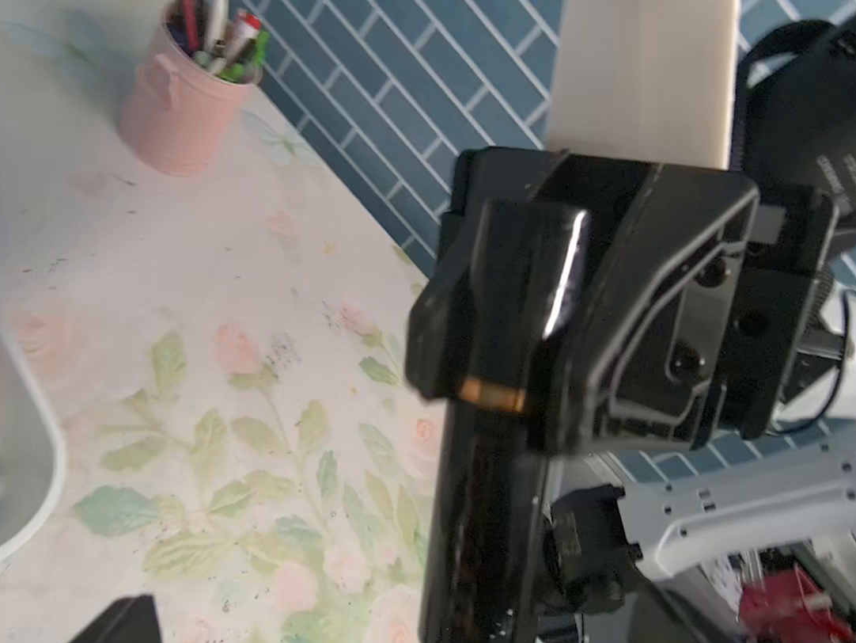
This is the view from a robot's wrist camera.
**The storage box @ column 44, row 450 on the left side of the tool?**
yes

**How far does the arm still need to advance before the fingertips are even with the storage box @ column 44, row 450?**
15.7 centimetres

